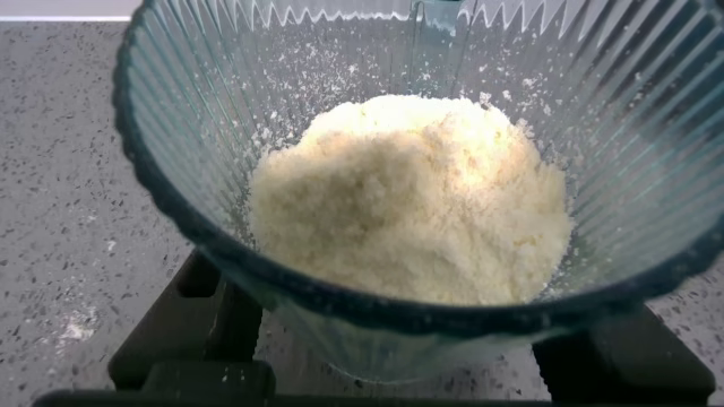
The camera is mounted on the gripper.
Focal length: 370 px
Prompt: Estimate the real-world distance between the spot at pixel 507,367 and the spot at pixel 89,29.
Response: ~35.0 cm

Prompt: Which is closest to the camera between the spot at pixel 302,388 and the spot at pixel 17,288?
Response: Should be the spot at pixel 302,388.

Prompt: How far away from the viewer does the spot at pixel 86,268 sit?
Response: The spot at pixel 86,268 sits about 17.1 cm away.

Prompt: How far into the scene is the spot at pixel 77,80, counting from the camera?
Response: 24.2 cm.

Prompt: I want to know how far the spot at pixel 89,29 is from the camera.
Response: I'd estimate 27.2 cm.

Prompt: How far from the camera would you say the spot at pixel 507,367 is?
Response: About 14.5 cm from the camera.

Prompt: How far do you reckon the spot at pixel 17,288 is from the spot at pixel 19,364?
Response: Straight line: 3.6 cm.

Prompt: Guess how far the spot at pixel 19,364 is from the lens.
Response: Depth: 14.9 cm.

